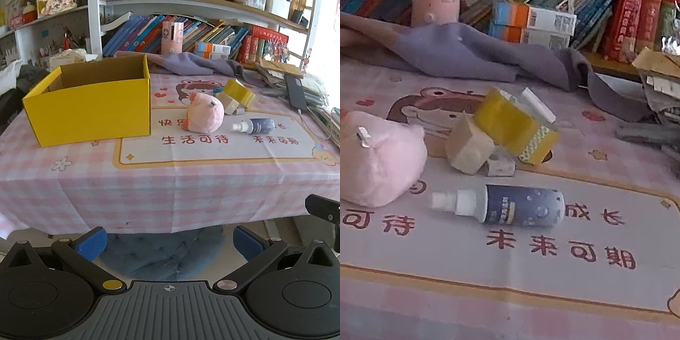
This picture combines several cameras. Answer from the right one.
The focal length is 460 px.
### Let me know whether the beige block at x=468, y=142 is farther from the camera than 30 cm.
Yes

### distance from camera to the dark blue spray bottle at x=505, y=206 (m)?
0.392 m

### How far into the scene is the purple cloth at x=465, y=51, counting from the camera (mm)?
725 mm

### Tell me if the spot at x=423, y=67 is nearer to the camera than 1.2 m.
Yes

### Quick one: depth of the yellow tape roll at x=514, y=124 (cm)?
47.2 cm

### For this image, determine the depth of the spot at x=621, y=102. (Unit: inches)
29.7 in

